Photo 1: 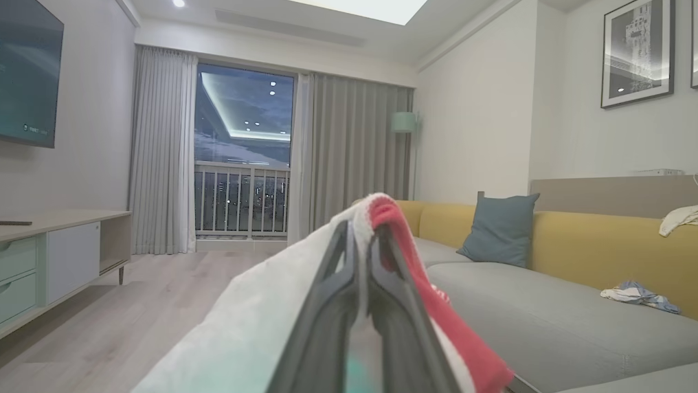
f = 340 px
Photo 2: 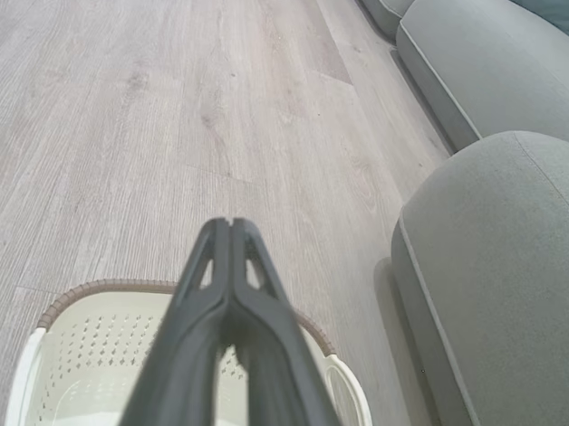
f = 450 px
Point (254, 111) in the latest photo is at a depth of 1.02 metres.
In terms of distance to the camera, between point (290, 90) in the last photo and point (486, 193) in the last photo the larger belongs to point (290, 90) in the last photo.
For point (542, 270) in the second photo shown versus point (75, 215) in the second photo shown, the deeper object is point (75, 215) in the second photo shown.
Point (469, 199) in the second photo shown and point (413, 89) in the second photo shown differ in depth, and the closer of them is point (469, 199) in the second photo shown.
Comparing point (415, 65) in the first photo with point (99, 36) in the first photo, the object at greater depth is point (415, 65) in the first photo.
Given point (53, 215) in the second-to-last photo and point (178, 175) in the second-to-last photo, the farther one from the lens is point (178, 175) in the second-to-last photo.
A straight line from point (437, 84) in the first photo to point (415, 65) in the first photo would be 0.53 metres long.
